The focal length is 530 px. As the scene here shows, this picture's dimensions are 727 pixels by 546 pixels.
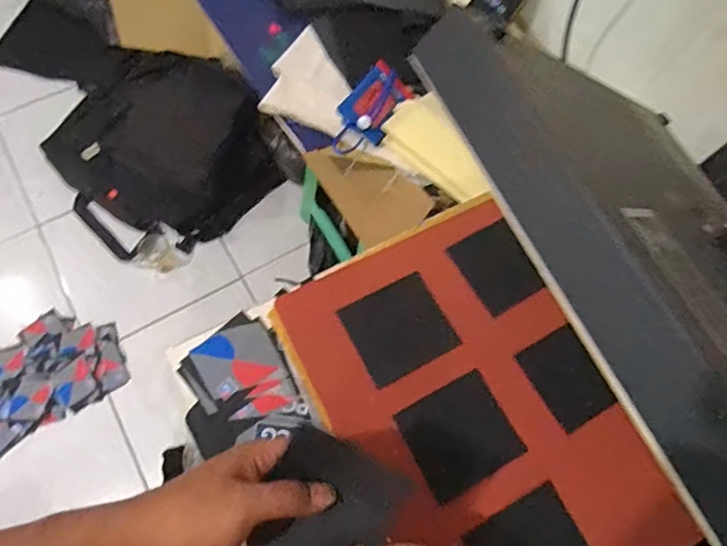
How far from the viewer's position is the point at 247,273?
4.435 feet

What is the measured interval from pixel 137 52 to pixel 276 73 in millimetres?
885

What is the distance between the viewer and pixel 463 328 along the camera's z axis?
536 mm

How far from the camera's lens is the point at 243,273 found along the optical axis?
135.4 centimetres

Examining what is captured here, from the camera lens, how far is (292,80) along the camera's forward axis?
780 millimetres

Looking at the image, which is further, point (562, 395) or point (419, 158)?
point (419, 158)

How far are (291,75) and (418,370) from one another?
0.493 m

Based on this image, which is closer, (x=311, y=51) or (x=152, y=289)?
(x=311, y=51)

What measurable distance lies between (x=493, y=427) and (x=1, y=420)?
1.162 metres

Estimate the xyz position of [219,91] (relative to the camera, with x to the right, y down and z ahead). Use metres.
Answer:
(-0.381, -0.478, 1.397)

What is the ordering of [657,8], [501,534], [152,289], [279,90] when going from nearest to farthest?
[501,534], [657,8], [279,90], [152,289]

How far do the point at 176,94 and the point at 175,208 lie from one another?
1.066ft

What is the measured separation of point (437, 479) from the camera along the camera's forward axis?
495mm

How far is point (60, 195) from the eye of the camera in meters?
1.388

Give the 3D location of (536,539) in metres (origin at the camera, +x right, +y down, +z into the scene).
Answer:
(0.155, 0.238, 0.473)

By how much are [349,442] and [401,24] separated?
711mm

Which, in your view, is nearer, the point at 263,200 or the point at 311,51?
the point at 311,51

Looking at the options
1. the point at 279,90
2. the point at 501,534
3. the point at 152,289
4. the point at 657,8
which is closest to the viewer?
the point at 501,534

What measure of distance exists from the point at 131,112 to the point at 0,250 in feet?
1.639

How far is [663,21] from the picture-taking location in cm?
65.3

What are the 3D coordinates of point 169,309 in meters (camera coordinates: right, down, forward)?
(-0.478, 0.091, 1.307)

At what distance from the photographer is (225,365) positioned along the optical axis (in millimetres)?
649

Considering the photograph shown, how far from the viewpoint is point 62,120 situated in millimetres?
1452
